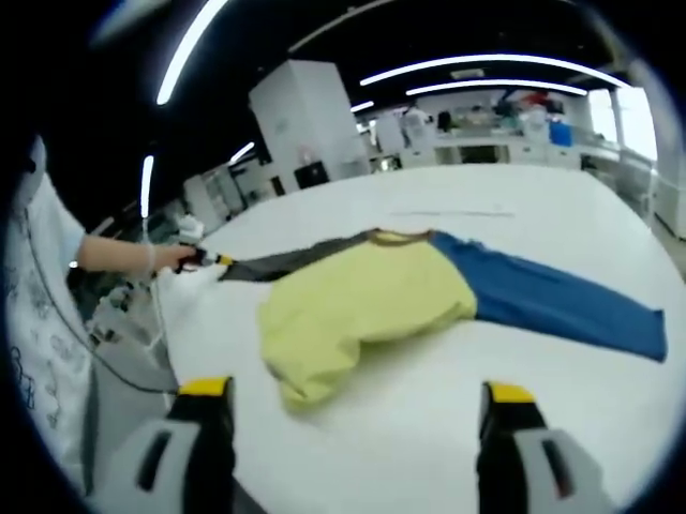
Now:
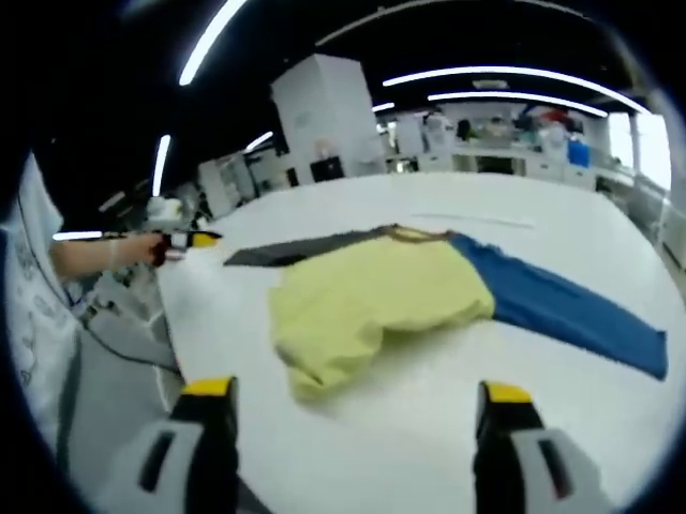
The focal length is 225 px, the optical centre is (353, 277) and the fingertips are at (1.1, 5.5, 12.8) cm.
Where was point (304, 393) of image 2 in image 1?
[294, 405]
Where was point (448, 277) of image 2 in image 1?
[429, 280]
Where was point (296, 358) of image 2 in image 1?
[283, 372]
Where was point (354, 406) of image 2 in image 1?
[342, 414]
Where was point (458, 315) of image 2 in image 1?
[438, 319]
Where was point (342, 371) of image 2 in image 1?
[324, 384]
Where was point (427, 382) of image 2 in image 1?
[410, 389]
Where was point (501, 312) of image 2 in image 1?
[483, 311]
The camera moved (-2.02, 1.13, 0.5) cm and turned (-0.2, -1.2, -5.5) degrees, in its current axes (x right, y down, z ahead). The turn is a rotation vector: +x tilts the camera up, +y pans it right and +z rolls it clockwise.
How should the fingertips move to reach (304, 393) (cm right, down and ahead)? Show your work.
Same point in image 1: (294, 405)
Lens distortion: too large to triangulate
Estimated depth ≈ 18.8 cm
Right of the camera ≈ -4.6 cm
Down from the camera ≈ 10.9 cm
From the fingertips = (right, down, depth) - fingertips = (-4.6, 10.9, 18.8) - (1.1, 5.5, 12.8) = (-5.7, 5.4, 6.0) cm
Is that point where the fingertips would close? no
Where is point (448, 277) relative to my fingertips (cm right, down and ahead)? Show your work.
Same point in image 1: (429, 280)
Lens distortion: too large to triangulate
Estimated depth ≈ 28.4 cm
Right of the camera ≈ 12.8 cm
Down from the camera ≈ 0.0 cm
From the fingertips = (right, down, depth) - fingertips = (12.8, 0.0, 28.4) - (1.1, 5.5, 12.8) = (11.7, -5.5, 15.6) cm
Is that point where the fingertips would close? no
